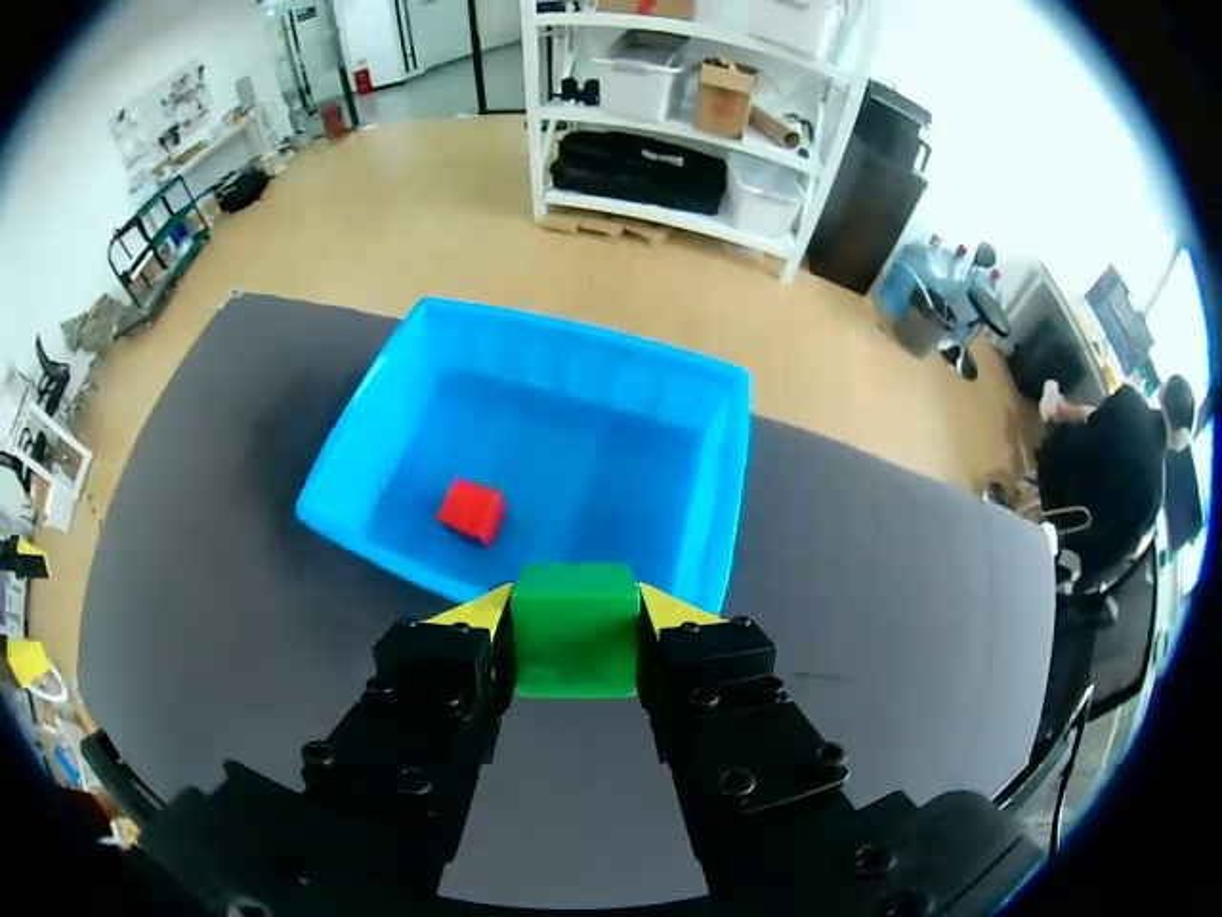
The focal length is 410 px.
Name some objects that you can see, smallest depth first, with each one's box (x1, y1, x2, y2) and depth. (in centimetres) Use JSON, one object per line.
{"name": "red cube", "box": [437, 478, 506, 546], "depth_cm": 22.7}
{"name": "blue plastic bin", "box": [296, 298, 750, 611], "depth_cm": 28.4}
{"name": "cardboard tube", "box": [748, 105, 802, 149], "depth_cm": 98.5}
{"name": "white metal shelf", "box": [538, 103, 821, 176], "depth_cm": 100.0}
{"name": "black bag", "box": [550, 132, 727, 214], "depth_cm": 133.2}
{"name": "white metal shelf", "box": [544, 187, 794, 258], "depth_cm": 137.9}

